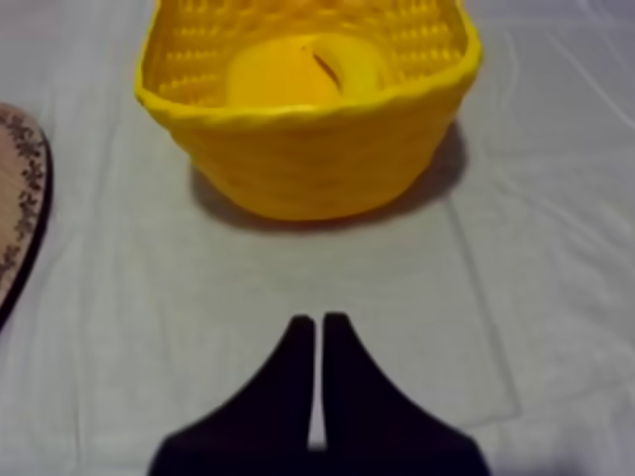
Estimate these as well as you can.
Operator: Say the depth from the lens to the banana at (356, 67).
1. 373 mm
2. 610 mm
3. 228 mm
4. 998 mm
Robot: 1.
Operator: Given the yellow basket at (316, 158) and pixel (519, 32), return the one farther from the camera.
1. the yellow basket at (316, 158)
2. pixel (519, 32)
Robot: 2.
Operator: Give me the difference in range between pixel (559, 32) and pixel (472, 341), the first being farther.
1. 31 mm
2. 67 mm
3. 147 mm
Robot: 3.
